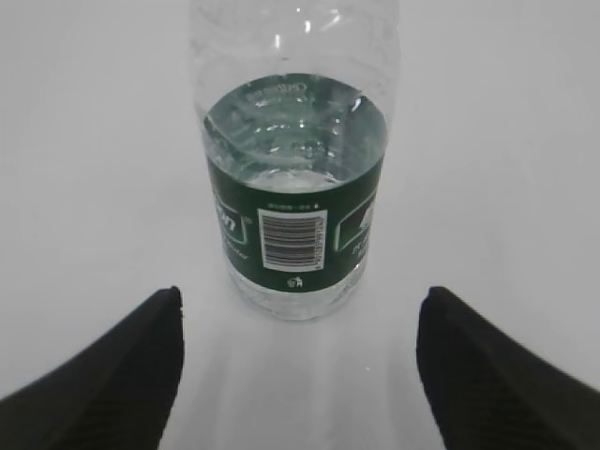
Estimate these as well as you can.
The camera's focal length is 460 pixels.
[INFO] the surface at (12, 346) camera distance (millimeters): 184
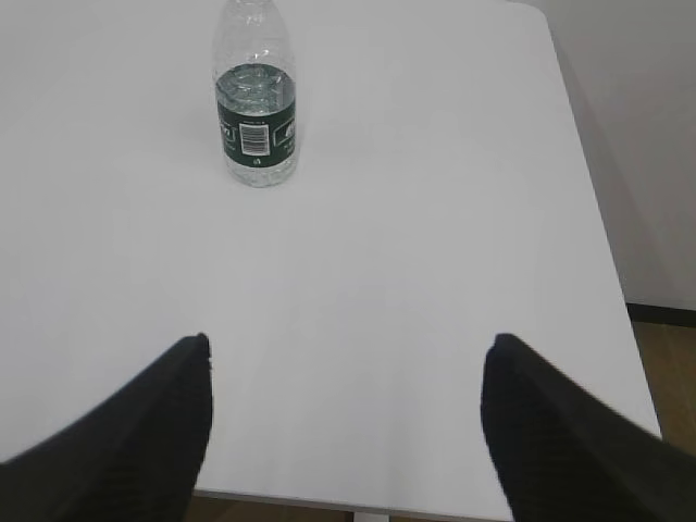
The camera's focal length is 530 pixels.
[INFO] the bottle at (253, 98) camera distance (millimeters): 377
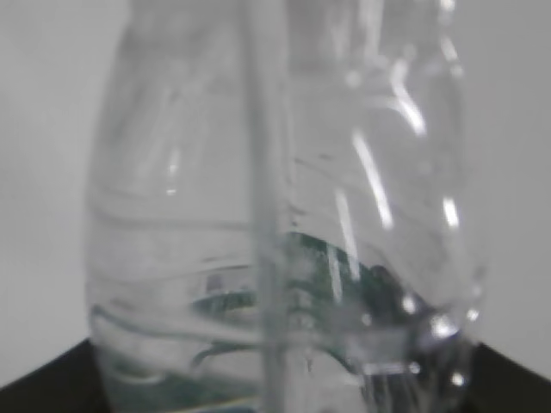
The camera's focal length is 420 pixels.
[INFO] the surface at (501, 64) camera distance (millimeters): 331
